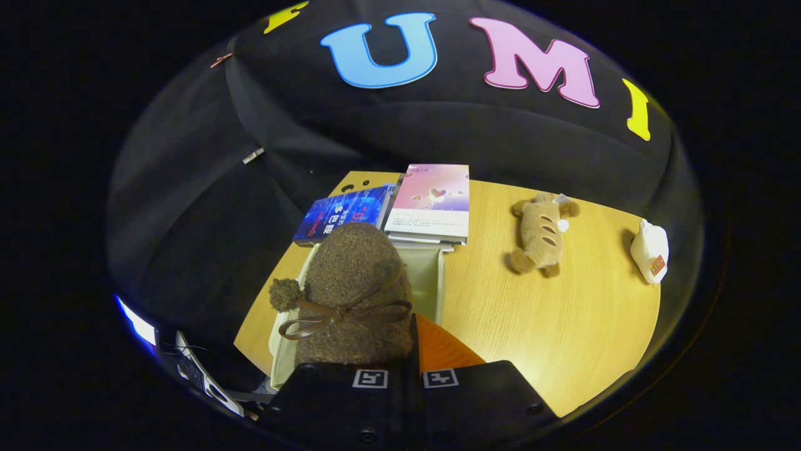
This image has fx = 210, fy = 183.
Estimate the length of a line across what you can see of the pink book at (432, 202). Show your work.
True size ≈ 15.6 cm
Edge pixels: (394, 201), (468, 204)
Apparent size = √((468 − 394)² + (204 − 201)²) = 74 px
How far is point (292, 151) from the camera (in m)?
0.77
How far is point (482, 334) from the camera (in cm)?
30.8
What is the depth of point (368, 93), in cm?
47.2
